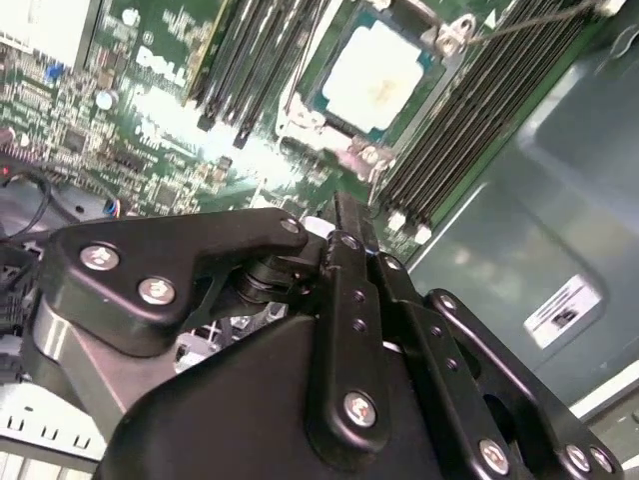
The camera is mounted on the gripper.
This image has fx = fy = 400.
estimated depth of the cpu at 378,79 - 0.209 metres
distance camera to pixel 25,394 - 0.220 metres
3D distance between the cpu at 378,79 and pixel 393,354 - 0.162 metres
measured depth of pixel 402,396 - 0.079 metres
sensor-to-pixel 393,354 distance - 0.092 metres
dist pixel 613,342 to pixel 25,394 - 0.286 metres
depth of pixel 139,327 - 0.064 metres
